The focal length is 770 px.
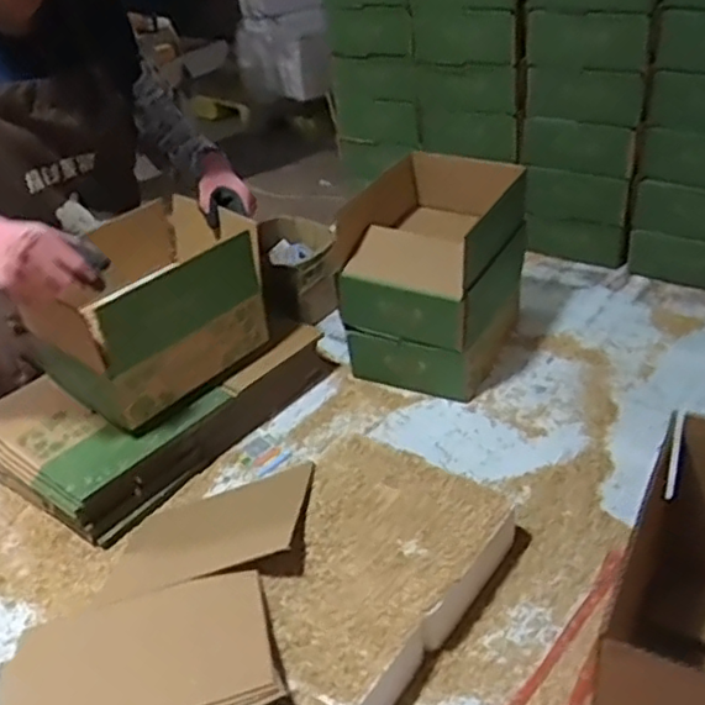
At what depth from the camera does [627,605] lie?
72.6 cm

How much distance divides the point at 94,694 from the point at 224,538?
23.0 cm

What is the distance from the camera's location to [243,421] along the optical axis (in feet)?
3.617

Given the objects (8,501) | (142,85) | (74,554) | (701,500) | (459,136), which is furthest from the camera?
(459,136)

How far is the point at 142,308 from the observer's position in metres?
1.005

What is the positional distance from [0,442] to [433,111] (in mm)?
943

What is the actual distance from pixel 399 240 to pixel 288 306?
24.2 cm

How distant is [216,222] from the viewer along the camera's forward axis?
3.596 ft

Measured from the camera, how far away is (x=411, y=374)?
1.129m

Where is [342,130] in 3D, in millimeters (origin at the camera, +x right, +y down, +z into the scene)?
(-21, -471, 1629)

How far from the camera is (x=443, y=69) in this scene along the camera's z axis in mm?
1376

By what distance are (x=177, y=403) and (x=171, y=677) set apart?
16.73 inches

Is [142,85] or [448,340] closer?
[448,340]

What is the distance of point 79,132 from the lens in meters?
1.046

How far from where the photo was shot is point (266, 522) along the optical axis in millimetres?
843

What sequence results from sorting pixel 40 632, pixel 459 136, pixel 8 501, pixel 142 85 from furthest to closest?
pixel 459 136 → pixel 142 85 → pixel 8 501 → pixel 40 632

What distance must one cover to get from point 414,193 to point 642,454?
0.539m

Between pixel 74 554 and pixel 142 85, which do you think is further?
pixel 142 85

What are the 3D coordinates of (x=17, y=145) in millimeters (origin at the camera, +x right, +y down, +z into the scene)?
(-436, -270, 1001)

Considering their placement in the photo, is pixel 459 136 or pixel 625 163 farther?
pixel 459 136

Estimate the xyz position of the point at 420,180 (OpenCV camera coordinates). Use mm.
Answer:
(108, -272, 1217)

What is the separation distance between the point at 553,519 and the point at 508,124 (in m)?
0.748

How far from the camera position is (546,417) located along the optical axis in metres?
1.055
